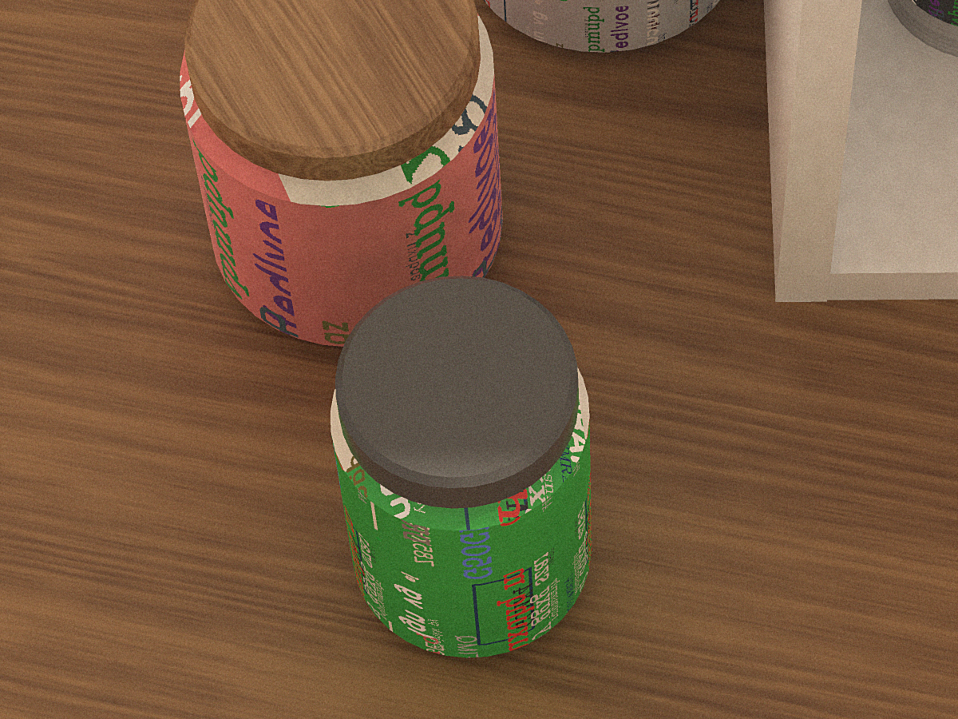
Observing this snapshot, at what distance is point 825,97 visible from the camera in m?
0.81

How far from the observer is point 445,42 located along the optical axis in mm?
828

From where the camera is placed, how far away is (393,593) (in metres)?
0.82

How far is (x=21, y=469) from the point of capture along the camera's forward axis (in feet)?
2.90

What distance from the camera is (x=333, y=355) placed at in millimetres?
898

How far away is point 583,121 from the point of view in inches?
36.84

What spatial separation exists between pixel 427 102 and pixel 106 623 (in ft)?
0.56

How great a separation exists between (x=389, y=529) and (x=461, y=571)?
0.077 ft

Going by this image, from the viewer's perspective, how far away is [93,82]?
37.39 inches

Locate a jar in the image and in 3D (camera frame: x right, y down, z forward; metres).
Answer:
(342, 151), at (-0.036, -0.055, 0.813)

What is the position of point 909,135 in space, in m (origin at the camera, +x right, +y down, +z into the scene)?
(0.127, -0.066, 0.911)

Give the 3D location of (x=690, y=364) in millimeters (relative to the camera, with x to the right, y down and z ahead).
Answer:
(61, 2, 892)

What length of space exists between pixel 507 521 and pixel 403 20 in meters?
0.15

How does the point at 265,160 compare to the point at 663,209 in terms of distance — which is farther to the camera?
the point at 663,209

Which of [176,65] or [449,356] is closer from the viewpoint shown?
[449,356]

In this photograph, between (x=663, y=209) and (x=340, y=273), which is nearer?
(x=340, y=273)

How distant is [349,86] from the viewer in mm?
822

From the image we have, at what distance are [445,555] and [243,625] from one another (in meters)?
0.09
